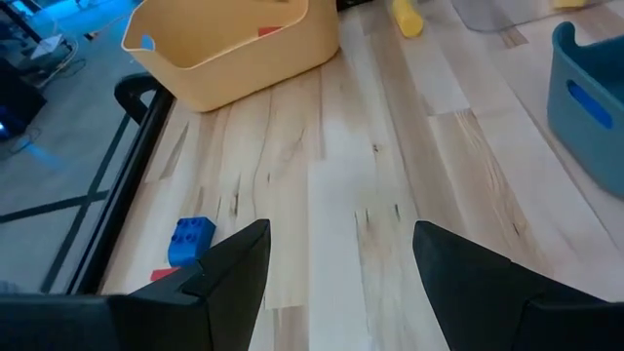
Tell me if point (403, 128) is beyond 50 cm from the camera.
No
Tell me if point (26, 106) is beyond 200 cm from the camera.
Yes
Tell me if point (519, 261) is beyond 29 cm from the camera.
No
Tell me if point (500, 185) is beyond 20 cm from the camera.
Yes
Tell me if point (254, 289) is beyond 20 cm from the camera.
No
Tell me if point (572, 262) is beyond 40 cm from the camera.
No
